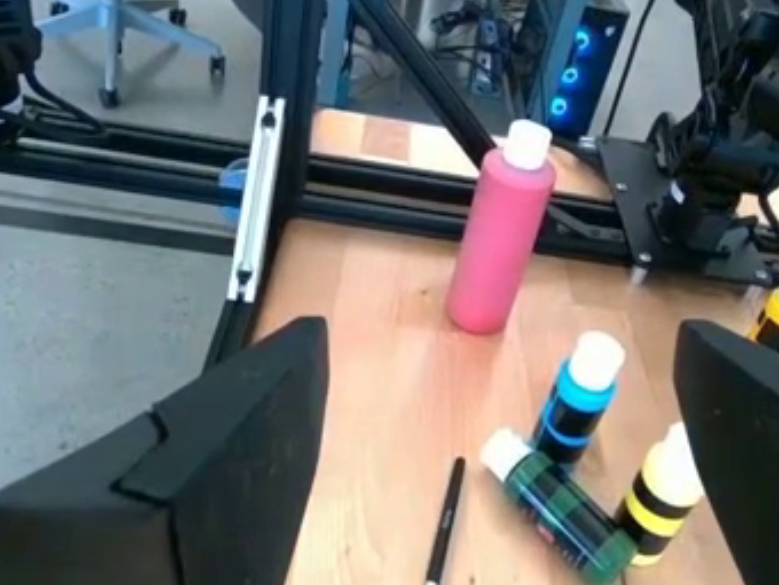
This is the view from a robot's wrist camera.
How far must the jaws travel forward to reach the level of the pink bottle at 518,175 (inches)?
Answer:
approx. 14.4 in
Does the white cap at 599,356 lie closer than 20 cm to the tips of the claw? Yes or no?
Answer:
no
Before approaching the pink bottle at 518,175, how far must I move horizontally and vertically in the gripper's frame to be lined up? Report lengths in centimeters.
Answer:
right by 3.9 cm, down by 8.4 cm
